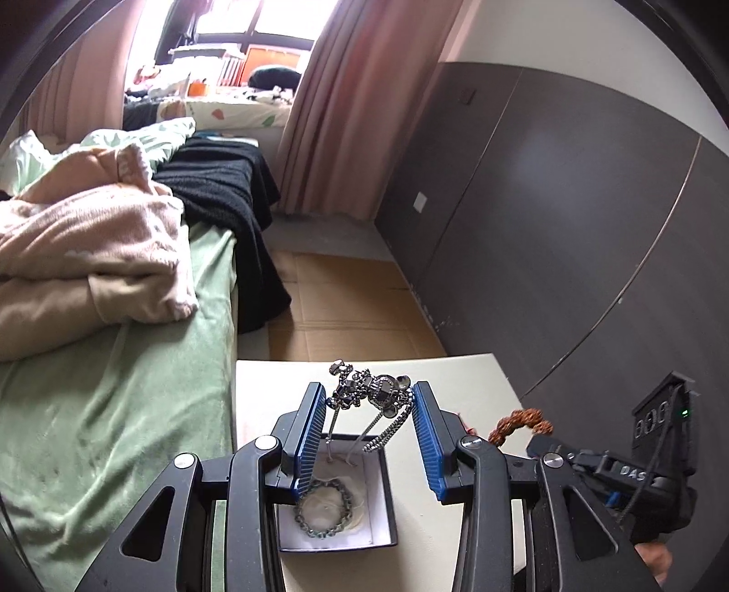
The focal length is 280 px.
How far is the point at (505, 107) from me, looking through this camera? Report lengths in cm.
It's 75.1 cm away.
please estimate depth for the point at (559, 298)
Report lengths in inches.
About 25.9 in.
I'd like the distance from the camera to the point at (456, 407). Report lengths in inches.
15.1 in.
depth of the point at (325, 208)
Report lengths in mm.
About 1540 mm from the camera.
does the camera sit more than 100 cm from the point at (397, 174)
Yes.
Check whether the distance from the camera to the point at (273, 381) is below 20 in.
Yes.
